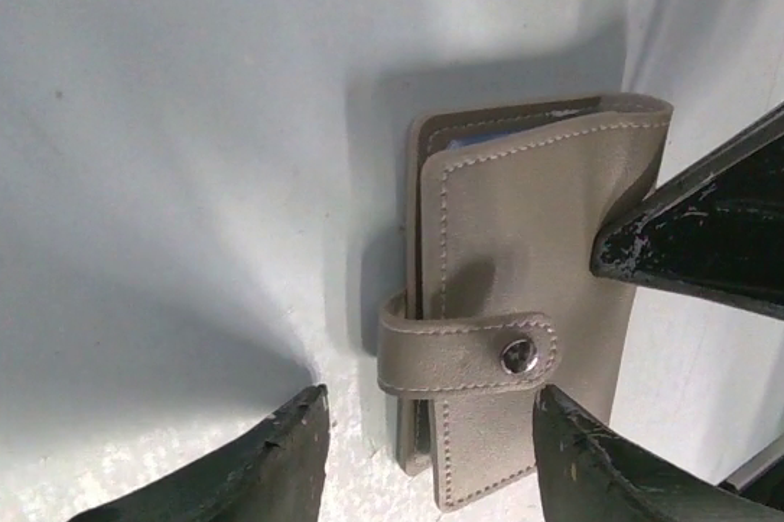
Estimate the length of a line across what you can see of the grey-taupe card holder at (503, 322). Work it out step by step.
True size ≈ 11.4 cm
Edges: (464, 505), (545, 103)
Size in pixels = √((545 − 464)² + (505 − 103)²) = 410 px
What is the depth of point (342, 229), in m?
0.14
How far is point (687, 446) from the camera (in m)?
0.33
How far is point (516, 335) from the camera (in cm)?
15.0
